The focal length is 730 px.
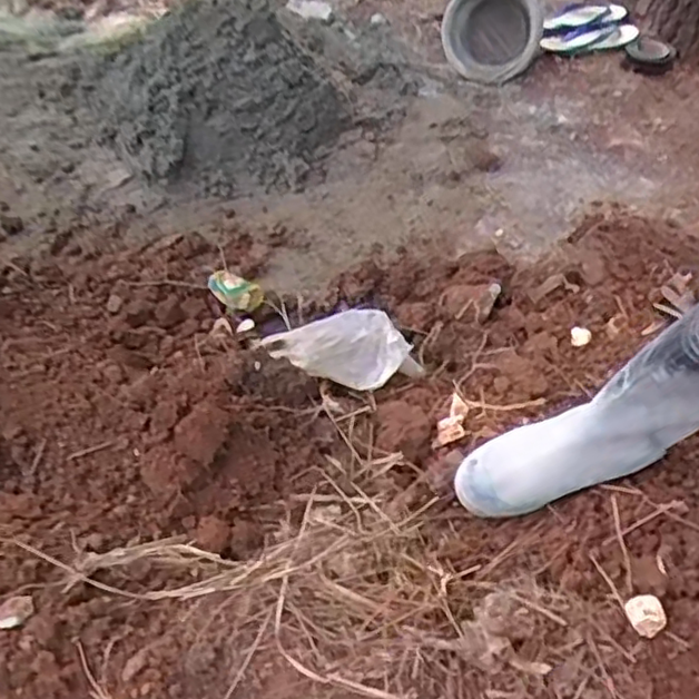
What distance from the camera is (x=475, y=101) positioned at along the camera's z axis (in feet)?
6.113

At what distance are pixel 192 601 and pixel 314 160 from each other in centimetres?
120.6

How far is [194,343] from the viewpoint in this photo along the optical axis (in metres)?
1.235

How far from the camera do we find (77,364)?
3.412 ft

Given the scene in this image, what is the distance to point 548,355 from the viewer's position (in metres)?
1.115

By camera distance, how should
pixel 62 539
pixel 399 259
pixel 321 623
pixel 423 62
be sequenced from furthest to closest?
pixel 423 62
pixel 399 259
pixel 62 539
pixel 321 623

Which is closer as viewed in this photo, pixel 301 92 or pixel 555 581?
pixel 555 581

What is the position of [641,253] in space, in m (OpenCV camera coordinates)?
(0.554, -0.182, 1.383)

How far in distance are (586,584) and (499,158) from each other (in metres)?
1.192

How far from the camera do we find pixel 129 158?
1.707 m

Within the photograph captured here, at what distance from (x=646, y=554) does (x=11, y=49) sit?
7.907 ft

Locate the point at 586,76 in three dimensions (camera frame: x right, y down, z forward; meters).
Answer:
(0.624, -0.720, 1.925)

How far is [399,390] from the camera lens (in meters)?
1.080

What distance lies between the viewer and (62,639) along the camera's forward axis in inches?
25.69

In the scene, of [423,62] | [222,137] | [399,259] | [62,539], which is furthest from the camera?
[423,62]

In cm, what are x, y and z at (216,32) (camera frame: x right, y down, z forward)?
(-30.5, -72.5, 167.3)

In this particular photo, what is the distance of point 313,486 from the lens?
924mm

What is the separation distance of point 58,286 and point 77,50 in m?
1.232

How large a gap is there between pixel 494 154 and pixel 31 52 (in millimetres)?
1542

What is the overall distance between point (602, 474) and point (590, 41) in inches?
63.61

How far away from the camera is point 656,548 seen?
0.758 meters

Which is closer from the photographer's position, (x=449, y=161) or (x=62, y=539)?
(x=62, y=539)

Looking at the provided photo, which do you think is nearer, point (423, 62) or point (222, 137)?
point (222, 137)
